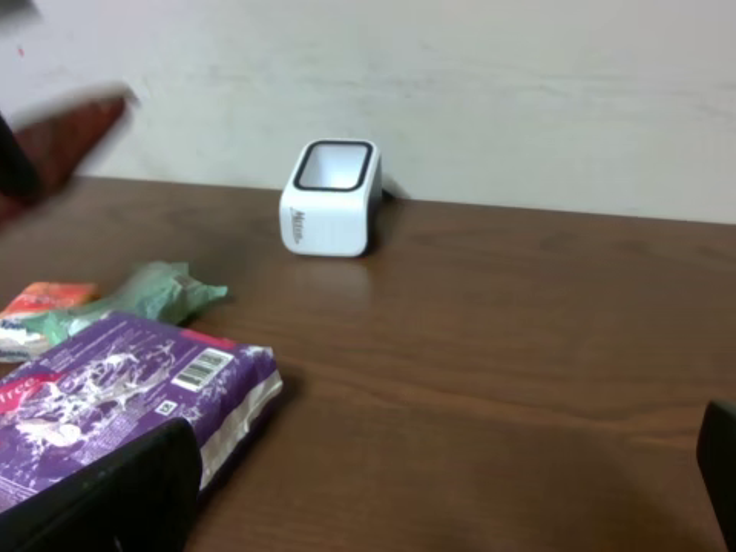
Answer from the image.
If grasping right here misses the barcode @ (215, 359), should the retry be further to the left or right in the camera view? left
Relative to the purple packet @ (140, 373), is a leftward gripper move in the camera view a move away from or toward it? toward
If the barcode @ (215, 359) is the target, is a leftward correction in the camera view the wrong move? no
